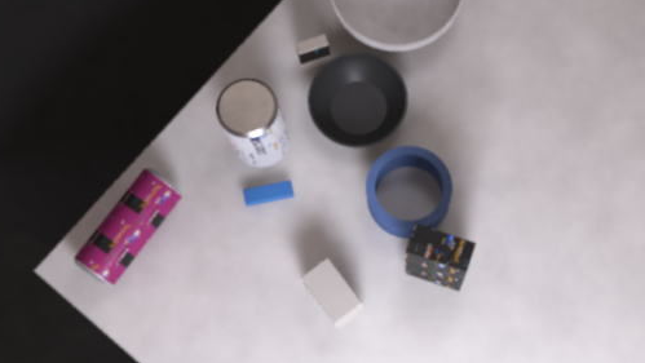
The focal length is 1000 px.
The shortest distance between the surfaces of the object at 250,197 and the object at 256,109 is 0.9 inches.
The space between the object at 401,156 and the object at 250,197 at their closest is 3.3 inches.
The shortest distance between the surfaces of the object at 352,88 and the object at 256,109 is 1.2 inches.
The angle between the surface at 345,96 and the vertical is 90°.
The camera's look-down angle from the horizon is 74°.
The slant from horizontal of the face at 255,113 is 0°.
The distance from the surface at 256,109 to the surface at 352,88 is 6.6 inches.
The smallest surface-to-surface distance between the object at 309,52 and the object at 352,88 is 0.3 inches.
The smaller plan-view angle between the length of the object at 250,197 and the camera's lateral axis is 11°.
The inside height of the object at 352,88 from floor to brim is 1.1 inches.
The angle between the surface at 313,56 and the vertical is 1°.
